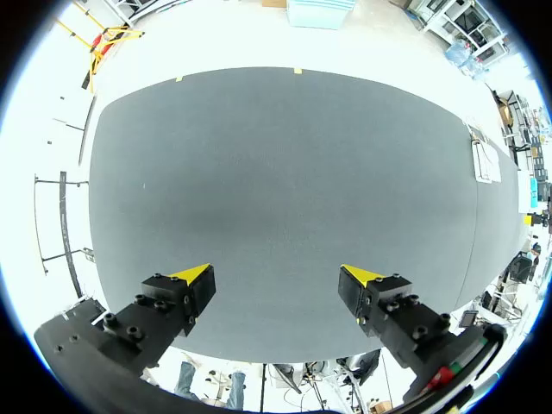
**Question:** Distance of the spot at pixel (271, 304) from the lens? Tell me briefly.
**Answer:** From the lens, the spot at pixel (271, 304) is about 32.2 centimeters away.

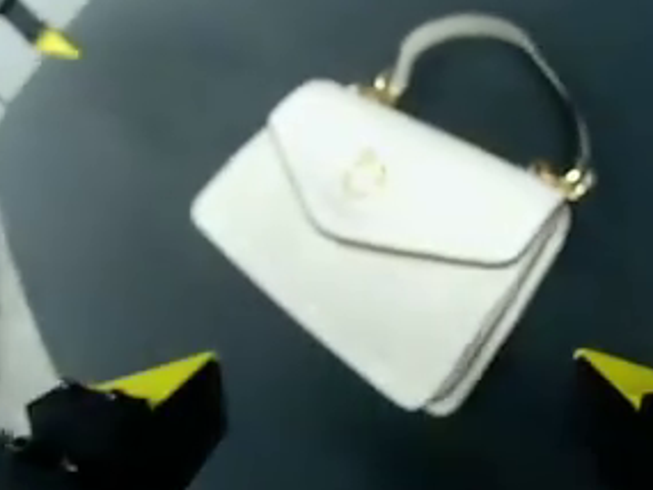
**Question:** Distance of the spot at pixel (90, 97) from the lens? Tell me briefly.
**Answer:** From the lens, the spot at pixel (90, 97) is about 60.7 centimeters away.

